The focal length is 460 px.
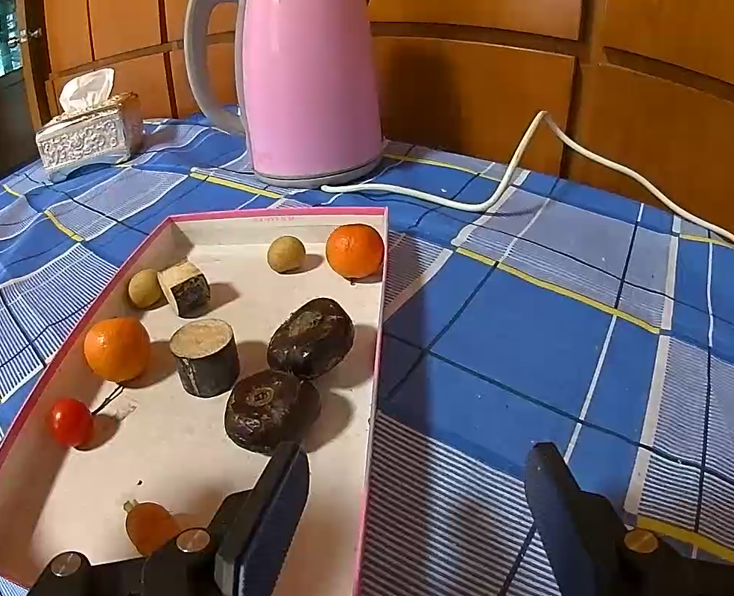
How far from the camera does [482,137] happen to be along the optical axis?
1.708 feet

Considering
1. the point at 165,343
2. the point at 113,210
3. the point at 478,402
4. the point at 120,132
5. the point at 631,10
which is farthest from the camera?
the point at 120,132

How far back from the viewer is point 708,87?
339mm

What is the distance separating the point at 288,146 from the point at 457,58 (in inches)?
9.18

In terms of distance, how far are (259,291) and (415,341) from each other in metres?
0.115

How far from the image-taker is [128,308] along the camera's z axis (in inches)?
11.66

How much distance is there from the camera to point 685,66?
341mm

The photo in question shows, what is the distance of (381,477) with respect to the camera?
0.196 meters

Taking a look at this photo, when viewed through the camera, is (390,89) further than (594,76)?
Yes

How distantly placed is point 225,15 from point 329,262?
611mm

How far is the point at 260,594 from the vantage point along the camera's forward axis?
0.069m

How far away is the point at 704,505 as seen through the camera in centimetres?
16.5

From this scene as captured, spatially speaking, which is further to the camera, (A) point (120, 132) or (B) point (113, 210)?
(A) point (120, 132)

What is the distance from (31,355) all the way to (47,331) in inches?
0.99

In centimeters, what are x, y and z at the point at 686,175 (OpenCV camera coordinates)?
(34.1, -14.1, 39.6)

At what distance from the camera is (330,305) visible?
24.2 cm

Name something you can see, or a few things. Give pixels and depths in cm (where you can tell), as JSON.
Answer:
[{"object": "small orange fruit", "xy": [150, 527], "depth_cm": 15.4}, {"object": "pink tray", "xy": [368, 479]}]

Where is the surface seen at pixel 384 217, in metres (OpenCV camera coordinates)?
(0.012, -0.060, 0.341)
